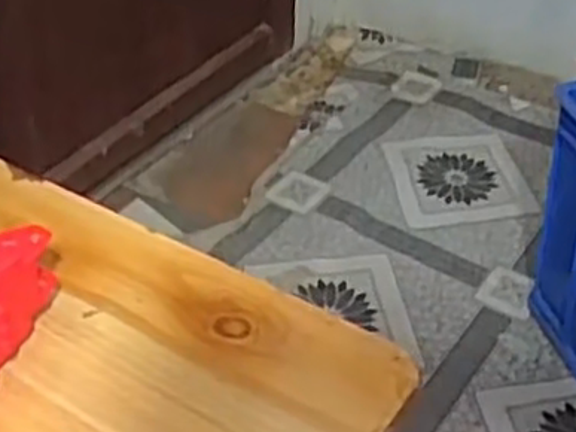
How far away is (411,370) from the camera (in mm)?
551

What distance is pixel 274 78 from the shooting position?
1.832m

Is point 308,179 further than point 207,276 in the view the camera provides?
Yes

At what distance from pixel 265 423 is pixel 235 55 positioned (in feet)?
4.213

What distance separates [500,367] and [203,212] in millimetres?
531

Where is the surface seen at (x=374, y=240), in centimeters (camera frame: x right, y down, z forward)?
(12.8, 3.6, 148.5)

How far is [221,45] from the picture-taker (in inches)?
66.47

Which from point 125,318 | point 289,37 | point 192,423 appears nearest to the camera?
point 192,423

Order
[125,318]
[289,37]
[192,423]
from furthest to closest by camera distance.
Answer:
[289,37], [125,318], [192,423]

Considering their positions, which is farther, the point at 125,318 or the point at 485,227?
the point at 485,227

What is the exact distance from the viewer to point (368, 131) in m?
1.705

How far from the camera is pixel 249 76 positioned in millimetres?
1795

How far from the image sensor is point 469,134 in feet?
5.689

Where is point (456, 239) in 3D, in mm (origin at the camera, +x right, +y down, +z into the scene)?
(255, 34, 1519)

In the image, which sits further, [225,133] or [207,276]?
[225,133]

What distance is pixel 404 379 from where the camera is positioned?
0.550 m

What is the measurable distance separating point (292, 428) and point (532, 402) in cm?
80.8

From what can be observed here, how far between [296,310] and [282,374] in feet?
0.157

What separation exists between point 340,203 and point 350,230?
0.204 ft

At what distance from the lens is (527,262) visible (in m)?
1.508

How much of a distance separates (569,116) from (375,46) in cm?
76.7

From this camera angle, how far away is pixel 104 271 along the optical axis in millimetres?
606

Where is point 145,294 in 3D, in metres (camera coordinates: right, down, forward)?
(-0.087, 0.047, 0.595)
